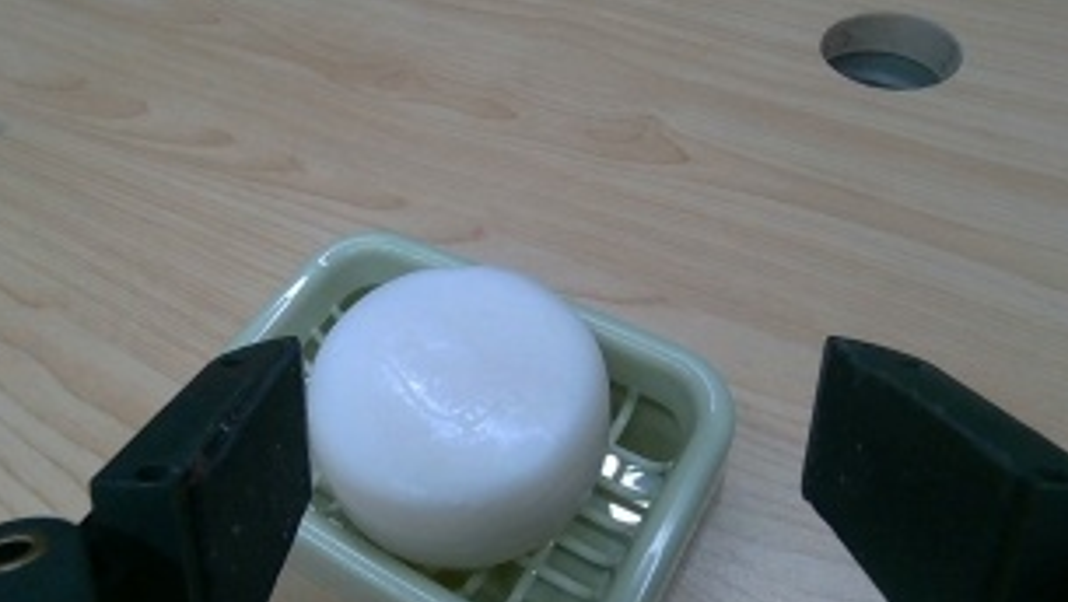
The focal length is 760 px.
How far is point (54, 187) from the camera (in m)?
0.295
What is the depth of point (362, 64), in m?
0.320
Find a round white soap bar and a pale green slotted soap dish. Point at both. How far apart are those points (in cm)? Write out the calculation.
Round white soap bar: at (456, 414), depth ~ 15.3 cm
Pale green slotted soap dish: at (667, 537), depth ~ 15.6 cm
Offset in the image plane ~ 5.0 cm
Depth offset = 15.6 - 15.3 = 0.3 cm
Total distance = sqrt(offset in the image plane**2 + depth offset**2) = sqrt(5.0**2 + 0.3**2) = 5.0 cm
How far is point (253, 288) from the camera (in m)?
0.252
